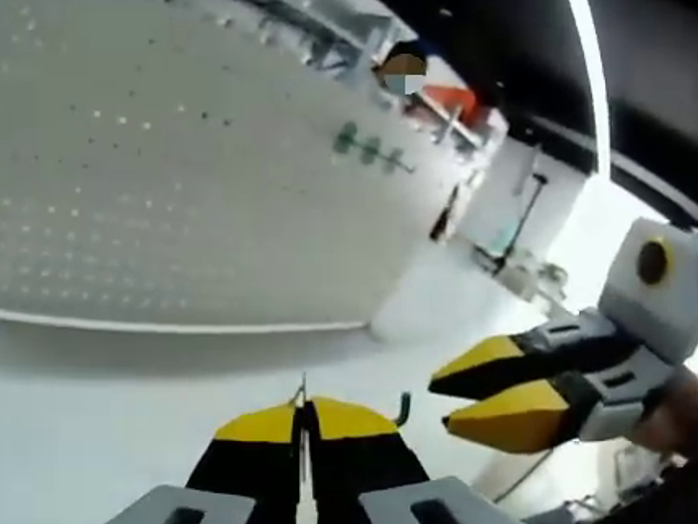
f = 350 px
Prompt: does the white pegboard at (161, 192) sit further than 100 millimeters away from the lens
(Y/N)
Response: Y

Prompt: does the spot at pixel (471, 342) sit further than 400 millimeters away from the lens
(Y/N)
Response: Y

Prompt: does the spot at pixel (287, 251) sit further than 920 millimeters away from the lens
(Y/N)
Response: N

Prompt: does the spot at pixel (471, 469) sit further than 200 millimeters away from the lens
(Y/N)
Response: Y

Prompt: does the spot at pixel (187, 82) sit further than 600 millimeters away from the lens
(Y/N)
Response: N

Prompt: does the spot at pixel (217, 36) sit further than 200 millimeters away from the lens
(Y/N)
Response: Y

